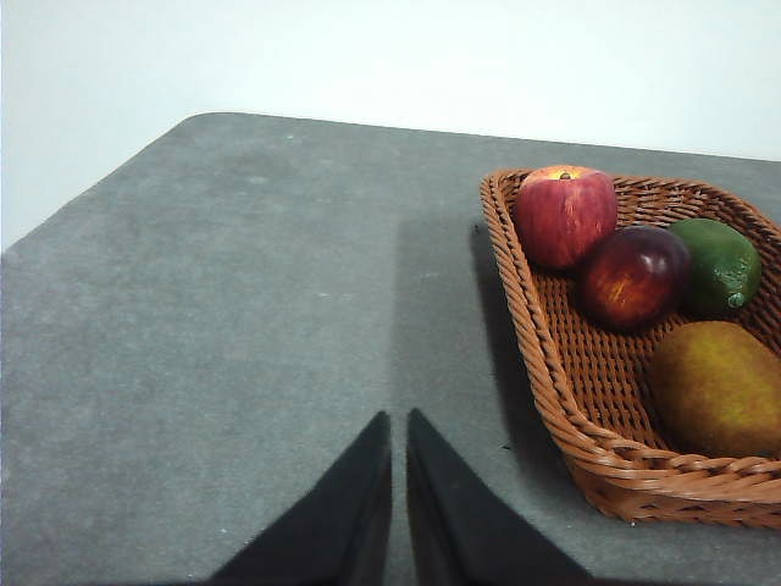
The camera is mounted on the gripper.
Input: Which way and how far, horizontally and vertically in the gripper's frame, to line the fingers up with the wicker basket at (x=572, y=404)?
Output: 6.4 centimeters to the right, 4.1 centimeters down.
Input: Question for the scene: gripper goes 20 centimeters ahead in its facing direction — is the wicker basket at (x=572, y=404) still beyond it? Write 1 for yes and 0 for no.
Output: 0
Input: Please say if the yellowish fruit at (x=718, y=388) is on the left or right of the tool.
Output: Right.
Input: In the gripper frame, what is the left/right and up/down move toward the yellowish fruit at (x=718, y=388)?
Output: 14.1 centimeters to the right, 5.6 centimeters down.
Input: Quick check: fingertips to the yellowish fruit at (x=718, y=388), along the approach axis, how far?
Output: 11.3 centimeters.
